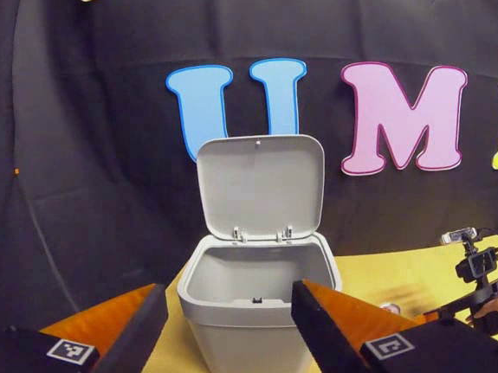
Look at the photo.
estimated width of the bin lid = 20.1 centimeters
